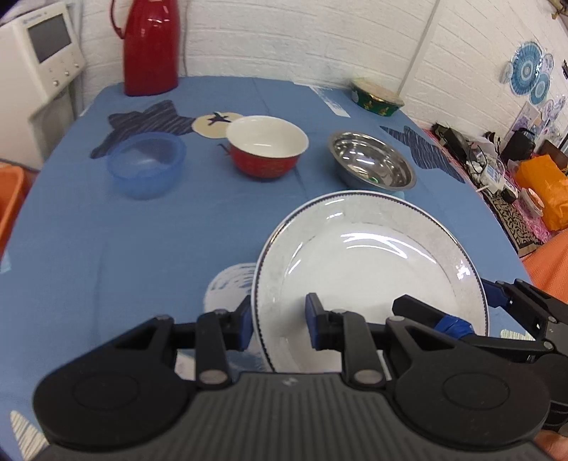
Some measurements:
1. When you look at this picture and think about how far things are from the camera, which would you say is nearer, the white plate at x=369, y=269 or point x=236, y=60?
the white plate at x=369, y=269
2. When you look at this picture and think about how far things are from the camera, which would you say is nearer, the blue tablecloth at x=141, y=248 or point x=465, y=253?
point x=465, y=253
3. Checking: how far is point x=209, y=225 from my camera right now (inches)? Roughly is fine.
approximately 11 inches
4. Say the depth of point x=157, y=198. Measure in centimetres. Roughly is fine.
approximately 29 centimetres
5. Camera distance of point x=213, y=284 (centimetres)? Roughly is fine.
approximately 24 centimetres
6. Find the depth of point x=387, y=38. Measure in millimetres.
approximately 580 millimetres
